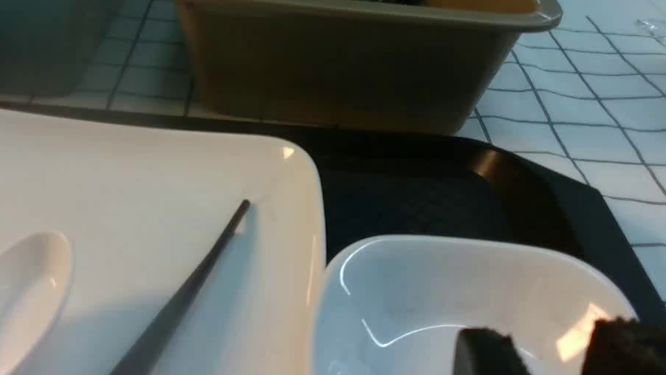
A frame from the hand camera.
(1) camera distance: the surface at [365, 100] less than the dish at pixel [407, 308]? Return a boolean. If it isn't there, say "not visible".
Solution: false
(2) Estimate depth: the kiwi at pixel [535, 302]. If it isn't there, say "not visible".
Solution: not visible
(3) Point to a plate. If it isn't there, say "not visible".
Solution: [74, 218]
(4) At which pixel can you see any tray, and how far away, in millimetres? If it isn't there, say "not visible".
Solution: [407, 197], 379 millimeters
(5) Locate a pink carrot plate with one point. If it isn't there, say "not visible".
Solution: not visible
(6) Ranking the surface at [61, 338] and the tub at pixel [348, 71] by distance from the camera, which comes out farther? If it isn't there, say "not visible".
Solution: The farther one is the tub at pixel [348, 71].
